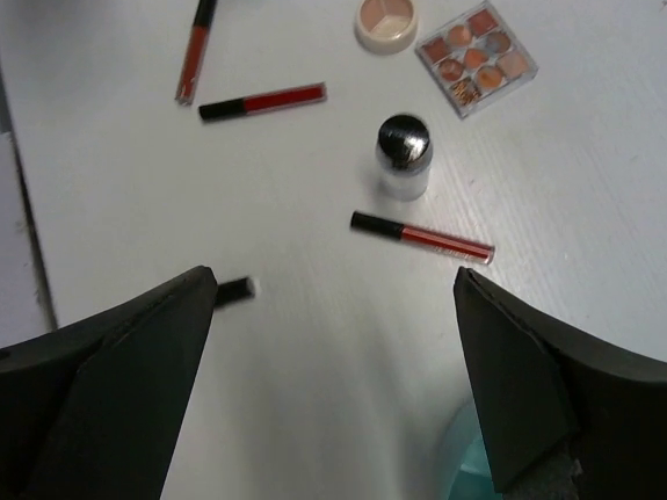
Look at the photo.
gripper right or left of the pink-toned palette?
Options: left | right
left
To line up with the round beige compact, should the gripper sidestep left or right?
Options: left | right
right
